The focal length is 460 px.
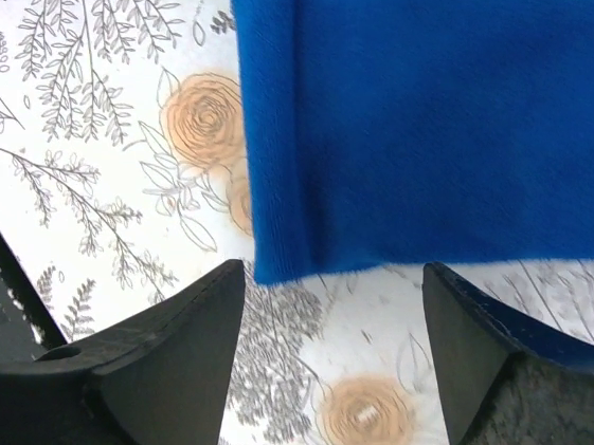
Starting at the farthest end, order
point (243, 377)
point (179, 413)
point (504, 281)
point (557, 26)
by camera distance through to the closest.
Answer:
point (243, 377) > point (504, 281) > point (557, 26) > point (179, 413)

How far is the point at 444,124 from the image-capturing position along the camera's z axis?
169mm

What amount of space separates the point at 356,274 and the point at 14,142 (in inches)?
6.45

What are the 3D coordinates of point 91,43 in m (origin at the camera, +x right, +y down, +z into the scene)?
(-0.087, -0.076, 0.201)

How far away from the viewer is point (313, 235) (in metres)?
0.185

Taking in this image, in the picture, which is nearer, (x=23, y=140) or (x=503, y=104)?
(x=503, y=104)

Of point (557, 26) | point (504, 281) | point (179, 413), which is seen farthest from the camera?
point (504, 281)

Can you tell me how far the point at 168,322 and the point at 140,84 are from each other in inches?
5.42

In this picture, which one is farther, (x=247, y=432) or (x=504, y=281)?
(x=247, y=432)

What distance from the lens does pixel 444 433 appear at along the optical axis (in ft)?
0.647

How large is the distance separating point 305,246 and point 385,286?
0.130 ft

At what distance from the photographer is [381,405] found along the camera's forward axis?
0.658 ft

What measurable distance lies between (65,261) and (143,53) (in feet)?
0.330

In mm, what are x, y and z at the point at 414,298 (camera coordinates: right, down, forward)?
(50, 32, 191)

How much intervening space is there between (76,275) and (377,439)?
155 mm

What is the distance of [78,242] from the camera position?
21.6cm

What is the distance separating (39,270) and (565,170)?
0.758ft

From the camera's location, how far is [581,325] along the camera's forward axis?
7.07 inches

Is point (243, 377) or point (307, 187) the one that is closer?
point (307, 187)

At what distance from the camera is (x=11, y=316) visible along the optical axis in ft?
0.747

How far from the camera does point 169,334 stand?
0.088 m

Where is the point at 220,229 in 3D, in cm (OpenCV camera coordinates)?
(-3.3, 0.3, 20.3)

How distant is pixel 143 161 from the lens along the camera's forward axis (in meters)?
0.205
